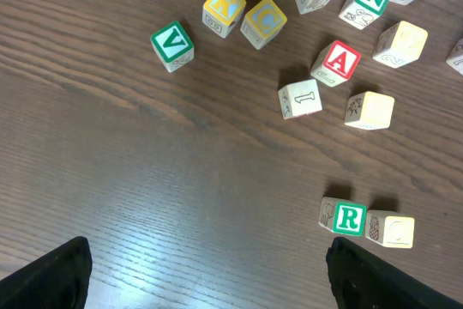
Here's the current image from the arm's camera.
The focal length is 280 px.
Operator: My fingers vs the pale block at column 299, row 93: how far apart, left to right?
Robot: right 8.7 cm
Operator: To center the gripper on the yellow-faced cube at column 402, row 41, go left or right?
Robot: right
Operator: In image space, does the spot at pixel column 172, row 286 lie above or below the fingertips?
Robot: below
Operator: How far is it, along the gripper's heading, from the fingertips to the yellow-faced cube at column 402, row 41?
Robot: 21.4 cm
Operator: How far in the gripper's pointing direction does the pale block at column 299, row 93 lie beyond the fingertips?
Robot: 18.7 cm
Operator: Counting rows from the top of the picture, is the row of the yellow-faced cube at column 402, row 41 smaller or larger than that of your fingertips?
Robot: smaller
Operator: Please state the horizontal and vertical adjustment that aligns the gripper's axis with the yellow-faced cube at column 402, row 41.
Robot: right 18.7 cm / up 5.4 cm
